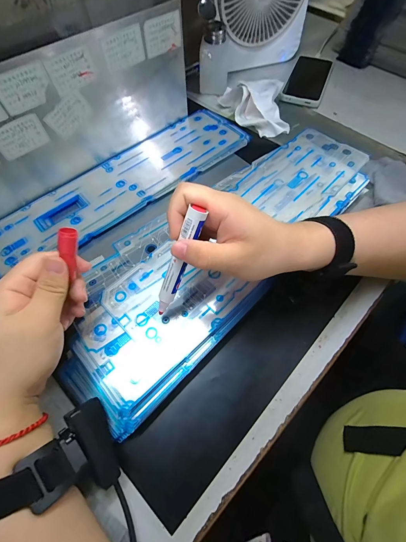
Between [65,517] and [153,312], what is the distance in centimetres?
16.8

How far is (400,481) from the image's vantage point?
0.269m

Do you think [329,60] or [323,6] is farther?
[323,6]

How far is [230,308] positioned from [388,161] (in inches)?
14.86

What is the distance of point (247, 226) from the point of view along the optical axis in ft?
0.690

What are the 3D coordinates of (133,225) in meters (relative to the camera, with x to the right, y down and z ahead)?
(-0.101, -0.066, 0.386)

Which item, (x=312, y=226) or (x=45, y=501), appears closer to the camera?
(x=45, y=501)

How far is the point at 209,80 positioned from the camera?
20.42 inches

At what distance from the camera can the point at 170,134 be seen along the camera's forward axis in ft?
1.530

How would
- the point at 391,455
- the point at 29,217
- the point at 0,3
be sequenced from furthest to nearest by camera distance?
the point at 29,217
the point at 391,455
the point at 0,3

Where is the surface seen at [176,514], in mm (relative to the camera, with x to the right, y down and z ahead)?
(-24, 221, 239)

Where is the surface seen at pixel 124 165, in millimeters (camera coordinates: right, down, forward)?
(-128, -172, 431)

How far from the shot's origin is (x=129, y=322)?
0.916 ft

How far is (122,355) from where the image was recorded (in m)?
0.266

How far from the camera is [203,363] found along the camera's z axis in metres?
0.278

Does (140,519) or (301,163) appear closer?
(140,519)

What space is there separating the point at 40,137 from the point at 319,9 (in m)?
0.838

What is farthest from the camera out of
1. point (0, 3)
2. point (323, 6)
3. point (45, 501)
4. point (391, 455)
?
point (323, 6)

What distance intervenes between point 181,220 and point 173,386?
0.531 ft

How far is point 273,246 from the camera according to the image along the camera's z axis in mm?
219

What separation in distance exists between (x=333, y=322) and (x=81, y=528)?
30.3 cm

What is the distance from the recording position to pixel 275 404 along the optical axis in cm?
27.5

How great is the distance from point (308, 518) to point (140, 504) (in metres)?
0.216
